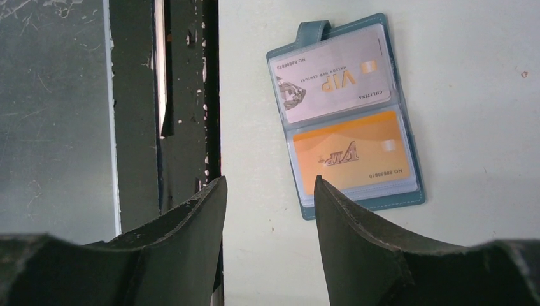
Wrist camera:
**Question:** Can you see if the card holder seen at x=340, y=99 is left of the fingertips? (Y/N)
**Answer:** N

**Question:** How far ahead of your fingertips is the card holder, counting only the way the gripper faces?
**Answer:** 0.096m

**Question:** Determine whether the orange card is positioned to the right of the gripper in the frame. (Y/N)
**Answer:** Y

